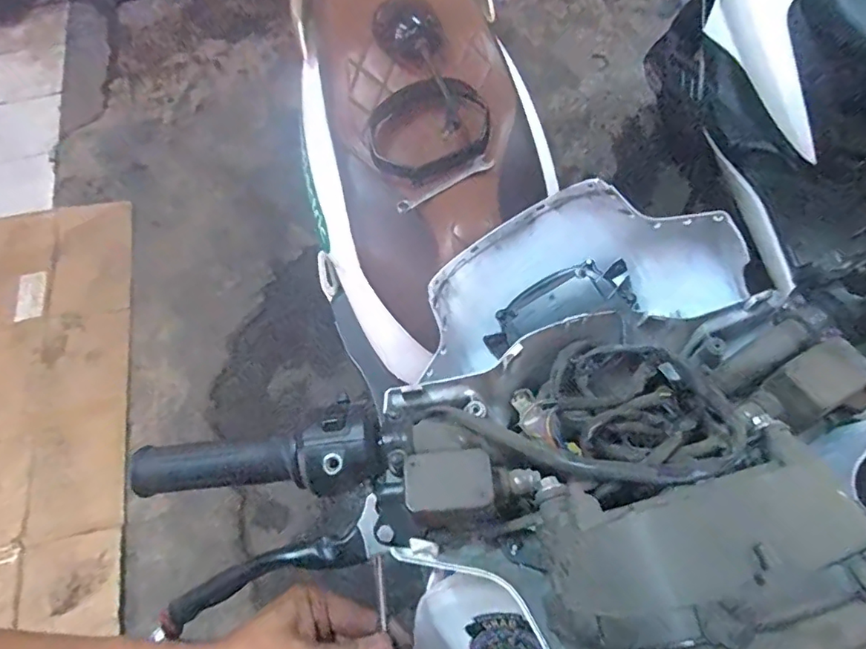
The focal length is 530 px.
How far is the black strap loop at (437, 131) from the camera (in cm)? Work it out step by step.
Opposite edges: (367, 131), (490, 131)
Physical size ≈ 18.6 cm
Size in the image = 490 - 367 = 123 px
Depth = focal length · physical size / size in the image = 530 · 18.6 / 123 = 80.1 cm
